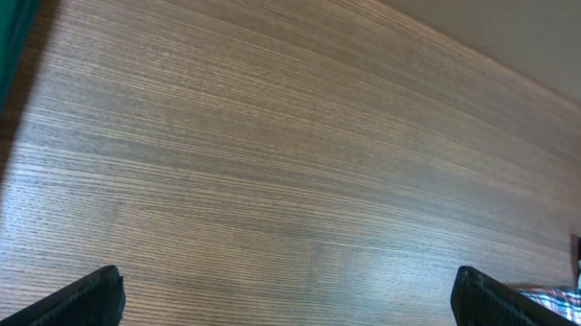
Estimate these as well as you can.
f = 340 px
**Question:** distance from camera to pixel [467, 188] in mm? Roughly is fine. Use a full sentence.
**Answer:** From the viewpoint of this photo, pixel [467, 188] is 390 mm away.

**Question:** What is the distance between the camera and pixel [242, 71] in mm? Roughly is fine. Use a full sentence.
**Answer:** The distance from the camera to pixel [242, 71] is 305 mm.

**Question:** Pixel [221, 283] vs pixel [556, 241]: is the first one nearer the camera? Reply YES or NO.
**Answer:** YES.

**Question:** Pixel [556, 241] from pixel [467, 188], distance in mm? Roughly is fine. Use a full sentence.
**Answer:** The distance of pixel [556, 241] from pixel [467, 188] is about 167 mm.

**Question:** Give the depth of pixel [562, 130] relative to the camera. (in mm) Roughly is fine. Use a full sentence.
**Answer:** Pixel [562, 130] is at a depth of 489 mm.

**Question:** Range to pixel [158, 121] in mm? Roughly is fine. Use a full sentence.
**Answer:** The camera sees pixel [158, 121] at a depth of 269 mm.

